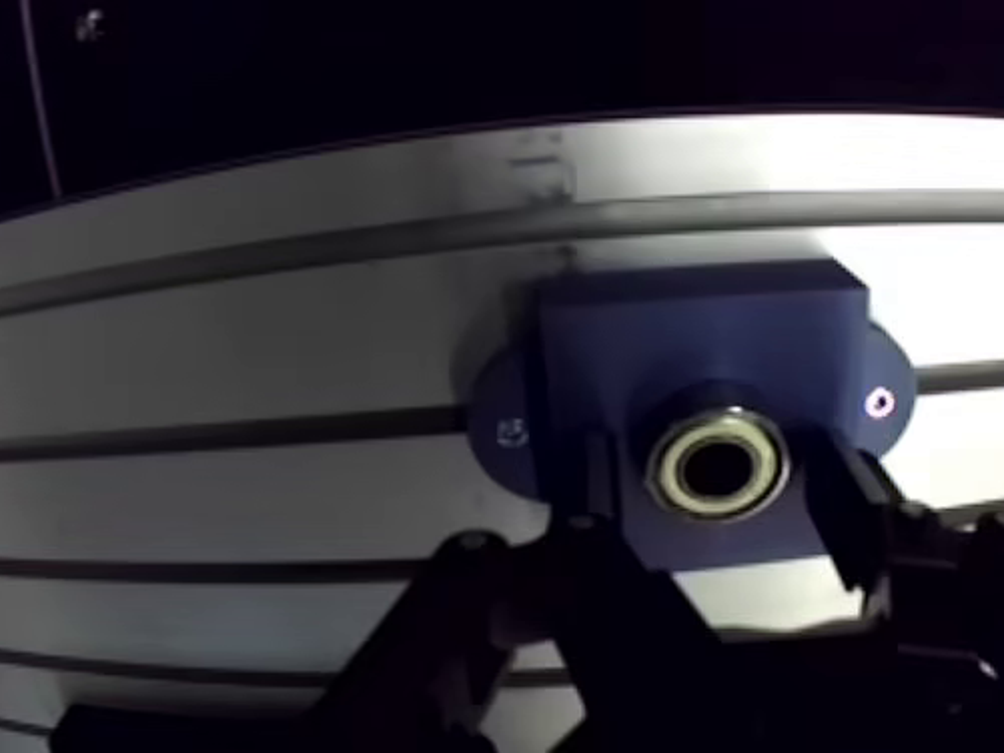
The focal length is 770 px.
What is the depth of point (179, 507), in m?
0.214
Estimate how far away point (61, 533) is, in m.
0.219
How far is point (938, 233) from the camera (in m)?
0.184
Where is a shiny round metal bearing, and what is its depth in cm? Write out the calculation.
Location: (718, 467)
Edges: (648, 463), (788, 463)
Span in the image = 788 - 648 = 140 px
Physical span: about 3.3 cm
Distance = focal length * physical span / span in the image = 770 * 3.3 / 140 = 18.1 cm
